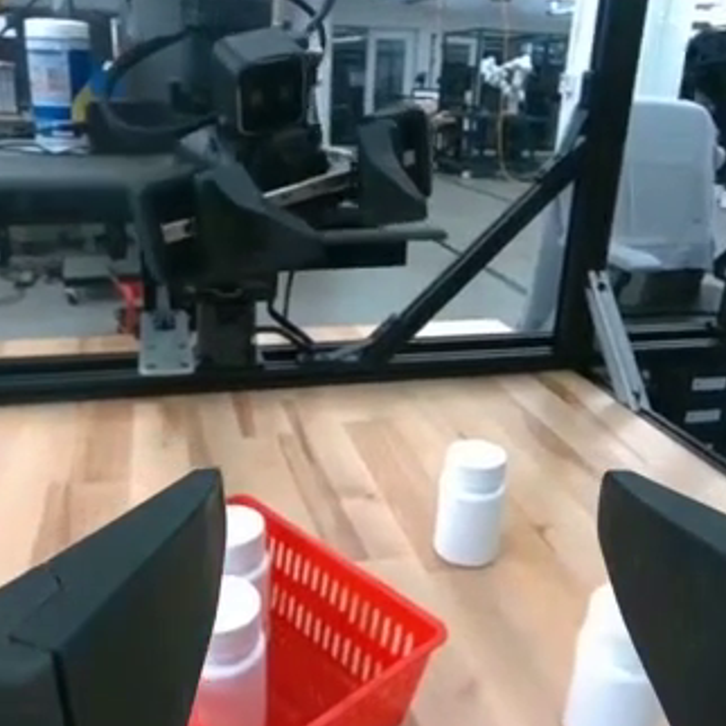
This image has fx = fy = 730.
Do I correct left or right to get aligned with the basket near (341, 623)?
Easy: left.
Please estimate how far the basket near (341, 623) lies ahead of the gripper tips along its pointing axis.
Close to 0.194 m.
